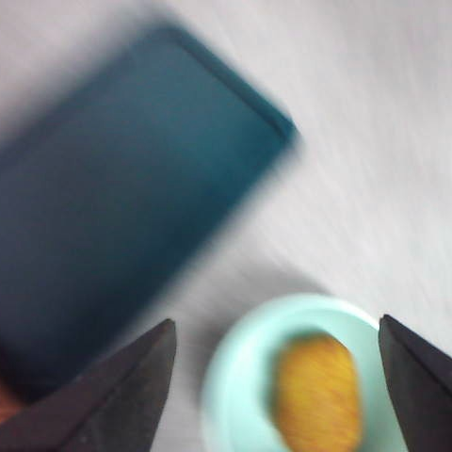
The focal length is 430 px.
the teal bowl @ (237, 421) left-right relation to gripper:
left
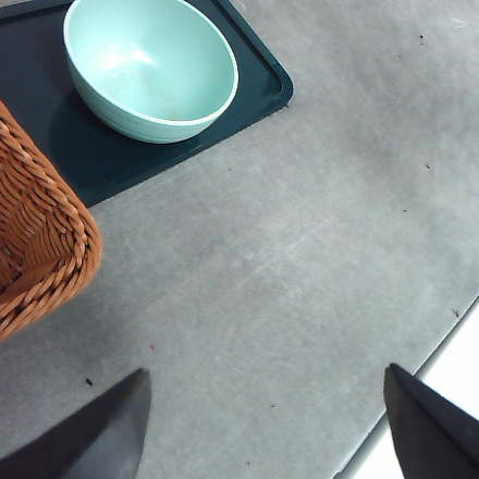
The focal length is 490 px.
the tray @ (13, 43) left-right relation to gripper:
left
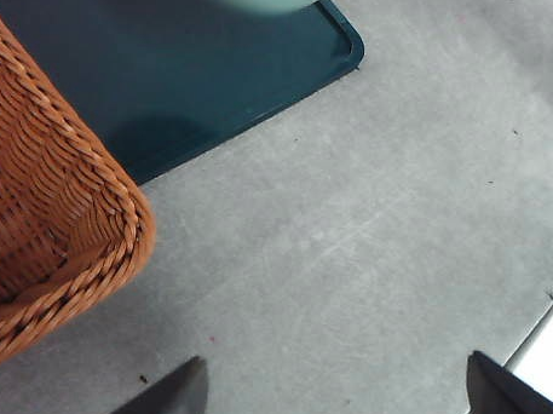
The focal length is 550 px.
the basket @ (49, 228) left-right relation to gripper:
left
